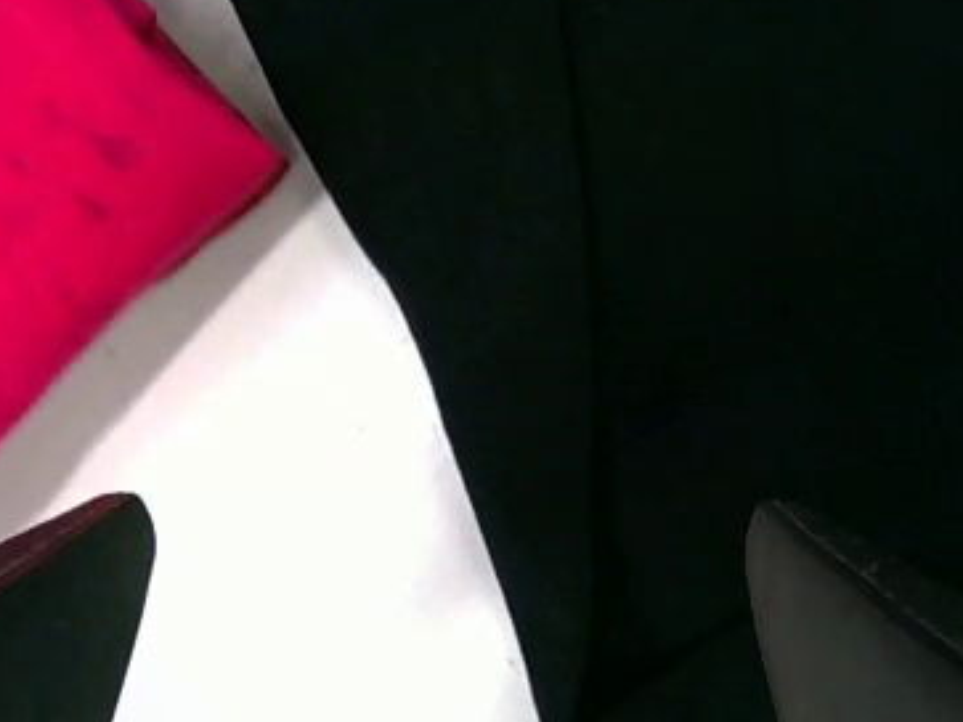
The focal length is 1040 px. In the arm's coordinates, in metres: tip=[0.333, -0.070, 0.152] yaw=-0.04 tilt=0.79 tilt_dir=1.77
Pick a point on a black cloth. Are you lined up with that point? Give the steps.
Black cloth: pixel (842, 134)
Going straight down, the gripper lands at: (580, 410)
Error right in the picture ~ 0.062 m
Error up in the picture ~ 0.069 m
Picture right, in the arm's axes = (cos(yaw), sin(yaw)) = (cos(-0.04), sin(-0.04)) = (0.999, -0.040)
Picture up, in the arm's axes = (-sin(yaw), cos(yaw)) = (0.040, 0.999)
Move = error right * picture right + error up * picture up = 0.062 * (0.999, -0.040) + 0.069 * (0.040, 0.999) = (0.065, 0.066) m
New position = tip + move = (0.333, -0.070) + (0.065, 0.066) = (0.398, -0.004) m
Length of the move = sqrt(0.065**2 + 0.066**2) = 0.093 m
Lined up (within 0.02 m)? 0.093 >= 0.02, so no
